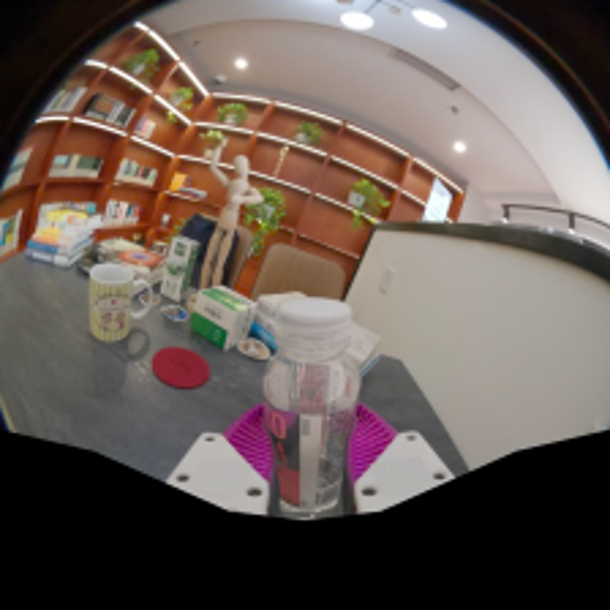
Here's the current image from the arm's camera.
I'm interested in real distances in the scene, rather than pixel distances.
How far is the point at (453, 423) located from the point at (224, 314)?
471 mm
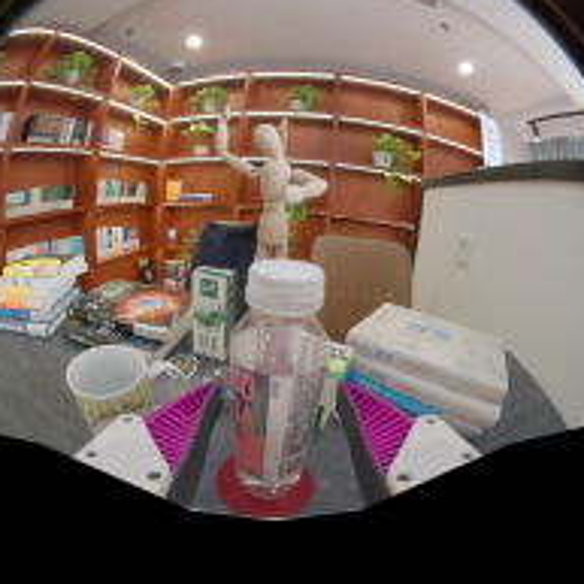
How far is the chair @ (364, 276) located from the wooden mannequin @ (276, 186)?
697 mm
